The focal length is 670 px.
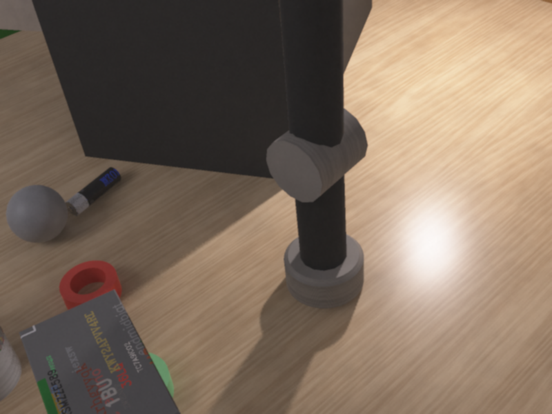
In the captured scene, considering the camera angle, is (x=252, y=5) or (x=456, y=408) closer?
(x=456, y=408)

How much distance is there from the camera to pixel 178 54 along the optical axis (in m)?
0.638

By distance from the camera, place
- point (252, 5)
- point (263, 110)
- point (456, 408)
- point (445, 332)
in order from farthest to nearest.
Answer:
point (263, 110) → point (252, 5) → point (445, 332) → point (456, 408)

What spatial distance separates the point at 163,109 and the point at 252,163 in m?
0.108

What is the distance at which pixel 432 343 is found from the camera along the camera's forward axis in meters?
0.529

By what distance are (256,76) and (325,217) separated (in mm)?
183

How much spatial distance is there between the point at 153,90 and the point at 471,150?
0.340 meters

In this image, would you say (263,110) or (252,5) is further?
(263,110)

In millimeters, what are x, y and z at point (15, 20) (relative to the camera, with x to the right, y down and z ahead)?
(-272, -195, 697)

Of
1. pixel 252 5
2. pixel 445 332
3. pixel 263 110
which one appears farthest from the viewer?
pixel 263 110

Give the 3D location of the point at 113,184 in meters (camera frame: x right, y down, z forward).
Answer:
(-0.174, -0.024, 0.713)

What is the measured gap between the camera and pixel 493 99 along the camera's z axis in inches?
30.84

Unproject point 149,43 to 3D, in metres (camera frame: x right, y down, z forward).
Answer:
(-0.121, -0.156, 0.639)

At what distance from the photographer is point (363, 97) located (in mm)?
811

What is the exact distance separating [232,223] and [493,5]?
56.5 cm

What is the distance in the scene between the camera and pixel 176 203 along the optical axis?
27.18 inches

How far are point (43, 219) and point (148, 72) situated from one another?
0.573 ft

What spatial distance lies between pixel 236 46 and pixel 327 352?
28.7 centimetres

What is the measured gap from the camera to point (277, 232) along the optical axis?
0.643 metres

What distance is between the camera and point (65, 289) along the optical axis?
1.917 ft

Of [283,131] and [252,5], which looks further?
[283,131]

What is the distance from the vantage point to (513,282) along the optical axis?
0.569m

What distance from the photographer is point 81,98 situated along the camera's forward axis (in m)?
0.711
